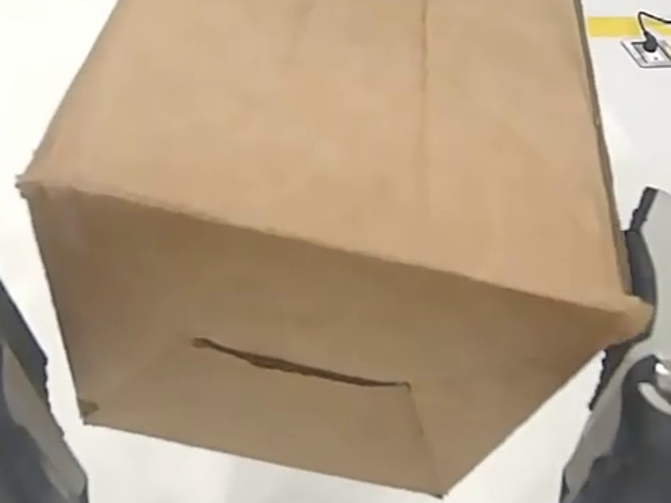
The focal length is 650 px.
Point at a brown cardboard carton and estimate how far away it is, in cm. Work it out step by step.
Pixel: (326, 227)
Opposite edges: (55, 118), (622, 262)
Apparent size = √((622 − 55)² + (262 − 118)²) = 585 px
Actual size ≈ 8.3 cm
Depth = focal length × actual size / apparent size = 650 × 8.3 / 585 = 9.2 cm
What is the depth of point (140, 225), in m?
0.09
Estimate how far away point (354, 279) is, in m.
0.09
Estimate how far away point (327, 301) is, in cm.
9.4
